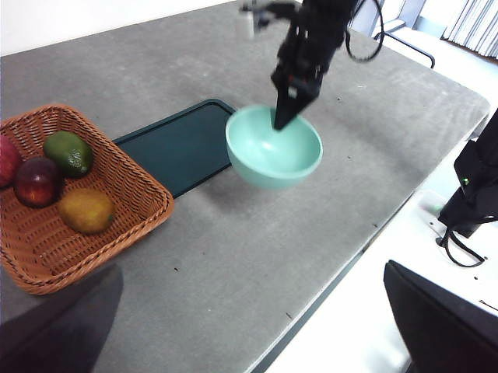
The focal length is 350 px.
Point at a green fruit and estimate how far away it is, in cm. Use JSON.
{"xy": [68, 152], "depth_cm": 50.0}
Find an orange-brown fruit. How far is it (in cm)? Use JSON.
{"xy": [86, 210], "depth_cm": 44.4}
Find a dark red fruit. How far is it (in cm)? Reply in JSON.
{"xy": [37, 181], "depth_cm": 45.9}
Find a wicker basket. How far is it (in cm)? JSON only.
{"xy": [117, 242], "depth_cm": 41.4}
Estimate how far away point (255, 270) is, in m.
0.484
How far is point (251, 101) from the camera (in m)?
0.757
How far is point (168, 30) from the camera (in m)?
0.916
